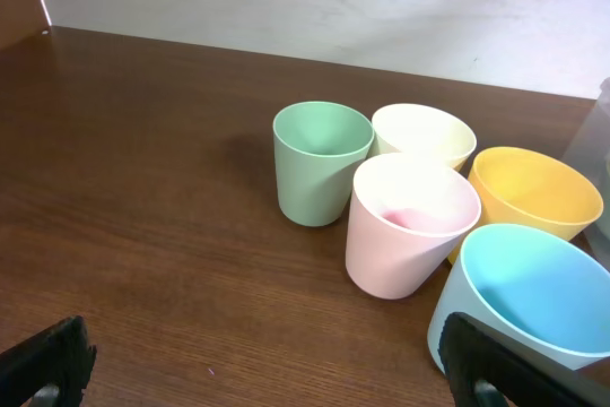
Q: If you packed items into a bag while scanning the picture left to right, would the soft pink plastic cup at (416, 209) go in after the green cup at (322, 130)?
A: Yes.
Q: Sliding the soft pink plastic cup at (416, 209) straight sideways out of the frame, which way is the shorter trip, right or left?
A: Right.
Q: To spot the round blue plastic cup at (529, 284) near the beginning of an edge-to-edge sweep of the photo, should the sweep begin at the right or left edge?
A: Right.
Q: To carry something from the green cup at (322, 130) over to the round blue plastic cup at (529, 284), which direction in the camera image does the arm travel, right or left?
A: Right.
